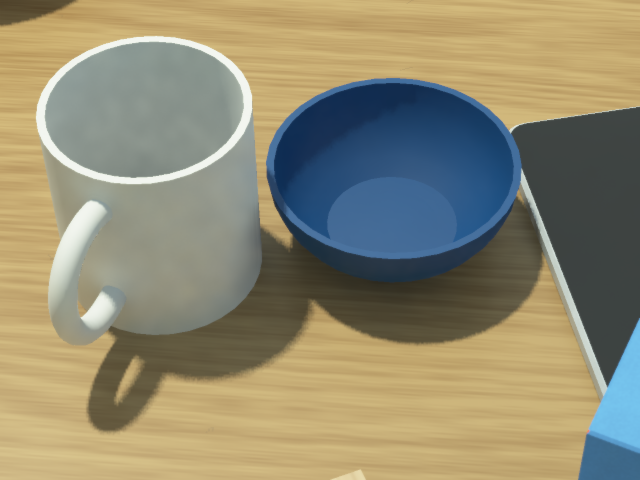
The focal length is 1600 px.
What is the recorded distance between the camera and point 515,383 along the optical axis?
0.588m

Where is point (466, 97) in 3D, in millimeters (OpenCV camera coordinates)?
(58, -57, 637)

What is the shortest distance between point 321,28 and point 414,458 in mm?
237

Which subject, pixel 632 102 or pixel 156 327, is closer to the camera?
pixel 156 327

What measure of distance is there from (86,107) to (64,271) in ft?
0.287

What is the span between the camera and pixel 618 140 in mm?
661

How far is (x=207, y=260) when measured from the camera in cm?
58.4

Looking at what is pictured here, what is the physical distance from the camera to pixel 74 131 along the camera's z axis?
23.83 inches

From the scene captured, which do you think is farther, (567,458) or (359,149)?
(359,149)

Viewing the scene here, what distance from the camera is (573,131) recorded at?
2.182ft

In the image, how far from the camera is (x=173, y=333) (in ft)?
1.989

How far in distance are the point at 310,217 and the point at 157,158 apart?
6.6 centimetres

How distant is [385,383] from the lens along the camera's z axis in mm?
589

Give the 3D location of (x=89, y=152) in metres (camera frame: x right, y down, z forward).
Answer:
(-0.089, -0.034, 0.620)

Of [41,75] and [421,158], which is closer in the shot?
[421,158]

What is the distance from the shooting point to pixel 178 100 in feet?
2.022

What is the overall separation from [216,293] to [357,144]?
96mm
